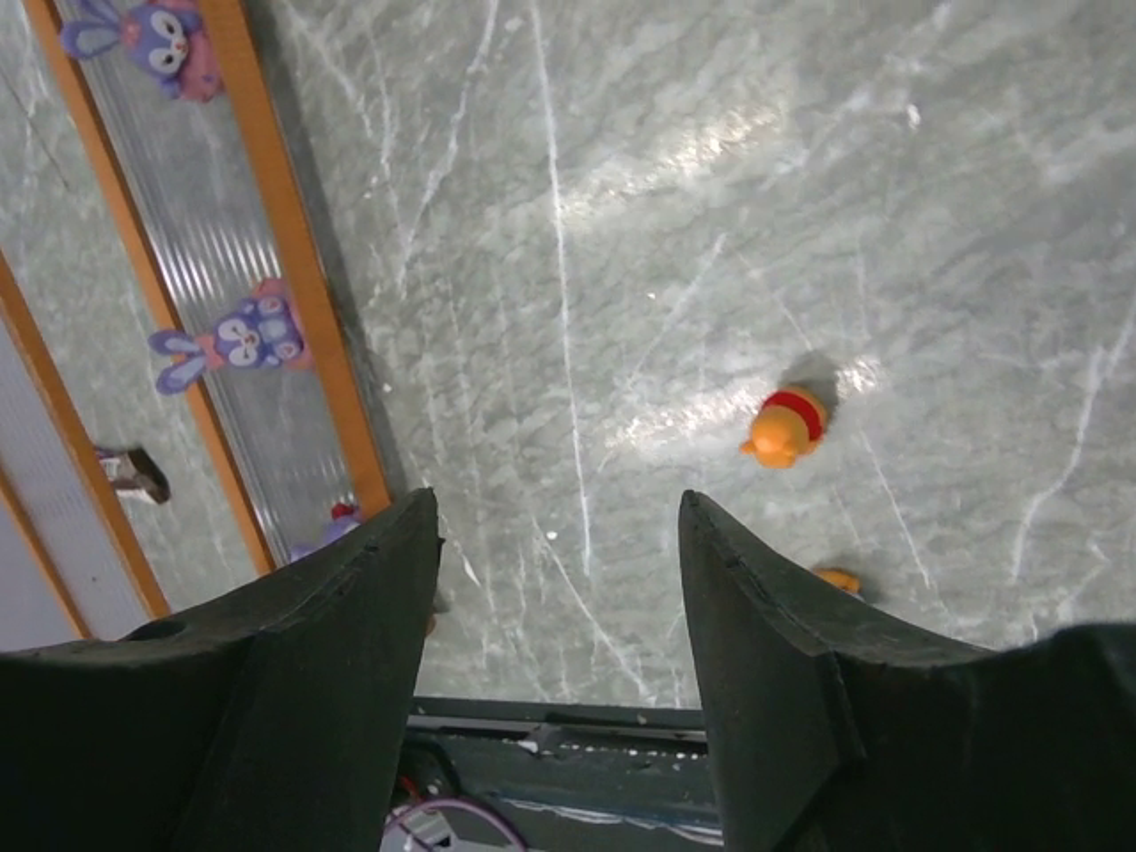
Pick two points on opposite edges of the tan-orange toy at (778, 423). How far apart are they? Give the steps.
True size ≈ 2.8 cm
Edges: (758, 412), (815, 445)
Size in pixels = √((815 - 758)² + (445 - 412)²) = 66 px
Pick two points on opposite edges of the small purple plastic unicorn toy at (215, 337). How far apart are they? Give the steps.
True size ≈ 8.4 cm
Edges: (155, 350), (297, 321)
Size in pixels = √((297 - 155)² + (350 - 321)²) = 145 px
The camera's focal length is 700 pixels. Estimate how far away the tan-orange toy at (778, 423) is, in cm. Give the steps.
Depth = focal length × true size / size in pixels = 700 × 2.8 / 66 = 29.7 cm
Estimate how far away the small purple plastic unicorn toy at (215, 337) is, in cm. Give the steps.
Depth = focal length × true size / size in pixels = 700 × 8.4 / 145 = 40.6 cm
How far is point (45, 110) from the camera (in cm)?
51.3
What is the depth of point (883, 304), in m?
0.284
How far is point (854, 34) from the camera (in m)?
0.251
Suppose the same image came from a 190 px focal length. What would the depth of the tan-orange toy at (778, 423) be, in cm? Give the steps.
Depth = focal length × true size / size in pixels = 190 × 2.8 / 66 = 8.1 cm
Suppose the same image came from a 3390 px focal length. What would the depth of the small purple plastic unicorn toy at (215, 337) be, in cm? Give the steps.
Depth = focal length × true size / size in pixels = 3390 × 8.4 / 145 = 196.4 cm
